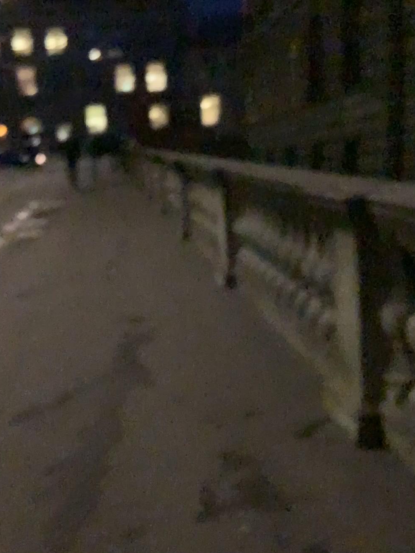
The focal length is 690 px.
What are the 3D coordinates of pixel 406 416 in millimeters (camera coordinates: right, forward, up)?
(765, 2618, -537)

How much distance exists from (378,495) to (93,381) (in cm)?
200

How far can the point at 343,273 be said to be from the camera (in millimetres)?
3015

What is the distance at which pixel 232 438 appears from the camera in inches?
120

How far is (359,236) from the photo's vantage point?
9.24 ft

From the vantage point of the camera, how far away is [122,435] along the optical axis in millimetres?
3219

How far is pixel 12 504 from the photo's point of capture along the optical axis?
2.66 metres

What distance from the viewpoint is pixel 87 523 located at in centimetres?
247

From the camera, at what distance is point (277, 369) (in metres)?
3.85

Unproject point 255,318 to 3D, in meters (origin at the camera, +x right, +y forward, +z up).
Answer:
(0.34, 4.86, -0.30)

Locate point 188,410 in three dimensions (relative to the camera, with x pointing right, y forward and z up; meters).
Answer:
(-0.09, 3.44, -0.67)

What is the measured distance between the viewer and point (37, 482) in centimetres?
282

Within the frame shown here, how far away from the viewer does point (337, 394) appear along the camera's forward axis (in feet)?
10.9
